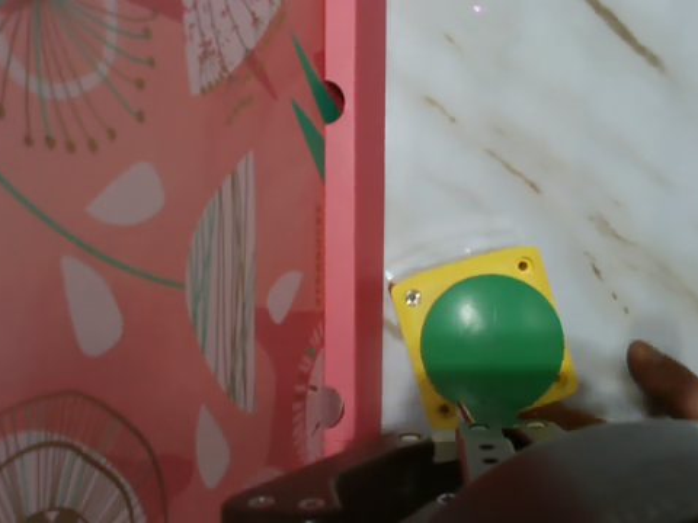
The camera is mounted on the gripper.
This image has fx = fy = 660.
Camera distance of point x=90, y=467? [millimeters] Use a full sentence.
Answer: From the lens, point x=90, y=467 is about 196 mm away.
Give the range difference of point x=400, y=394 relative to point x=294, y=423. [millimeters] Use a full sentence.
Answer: Measured from the camera, point x=400, y=394 sits behind point x=294, y=423 by 55 mm.
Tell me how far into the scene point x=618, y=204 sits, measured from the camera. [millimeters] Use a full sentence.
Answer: The distance between the lens and point x=618, y=204 is 357 mm.
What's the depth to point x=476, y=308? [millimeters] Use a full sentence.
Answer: The z-distance from the camera to point x=476, y=308 is 275 mm.
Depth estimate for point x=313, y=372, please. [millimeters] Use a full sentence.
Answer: The picture puts point x=313, y=372 at a depth of 323 mm.
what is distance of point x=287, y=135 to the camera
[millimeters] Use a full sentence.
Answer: Point x=287, y=135 is at a depth of 298 mm.
